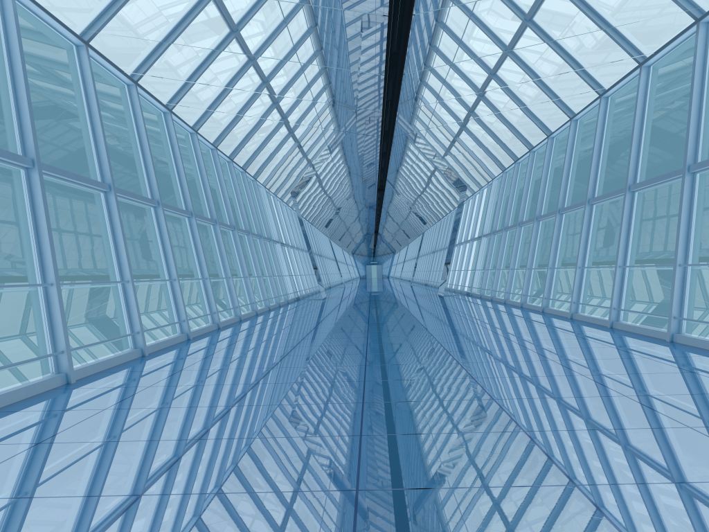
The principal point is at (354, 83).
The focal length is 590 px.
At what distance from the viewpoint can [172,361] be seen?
714 centimetres

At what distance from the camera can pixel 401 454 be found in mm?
3228

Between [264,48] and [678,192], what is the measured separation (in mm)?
30900

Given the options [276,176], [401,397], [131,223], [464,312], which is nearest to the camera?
[401,397]

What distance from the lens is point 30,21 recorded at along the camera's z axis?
138 ft

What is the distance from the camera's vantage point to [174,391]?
5251 mm

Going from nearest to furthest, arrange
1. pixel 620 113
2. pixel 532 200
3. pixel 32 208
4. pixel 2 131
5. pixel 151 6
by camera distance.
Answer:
pixel 32 208 < pixel 151 6 < pixel 532 200 < pixel 620 113 < pixel 2 131

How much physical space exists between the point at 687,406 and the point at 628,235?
6226 mm

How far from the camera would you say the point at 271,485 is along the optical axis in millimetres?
2819

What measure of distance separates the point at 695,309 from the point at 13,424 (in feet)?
107

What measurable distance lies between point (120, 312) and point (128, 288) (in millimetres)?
21563

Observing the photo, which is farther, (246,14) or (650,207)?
(650,207)

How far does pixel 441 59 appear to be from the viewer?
790 cm

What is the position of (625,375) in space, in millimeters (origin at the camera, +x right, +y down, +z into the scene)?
(2467, 2662, 5336)

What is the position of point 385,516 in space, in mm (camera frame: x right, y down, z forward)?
(127, 1788, 2421)

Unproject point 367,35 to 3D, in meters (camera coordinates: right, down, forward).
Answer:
(0.15, -0.56, 6.87)

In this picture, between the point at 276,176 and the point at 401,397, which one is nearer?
the point at 401,397

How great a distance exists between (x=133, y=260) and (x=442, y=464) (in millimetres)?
27049

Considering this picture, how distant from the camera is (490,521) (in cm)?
234

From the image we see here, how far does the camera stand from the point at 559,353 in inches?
269

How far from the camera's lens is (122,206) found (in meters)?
29.6

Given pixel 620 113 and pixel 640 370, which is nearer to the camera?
pixel 640 370

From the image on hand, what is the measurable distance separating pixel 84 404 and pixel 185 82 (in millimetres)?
6236
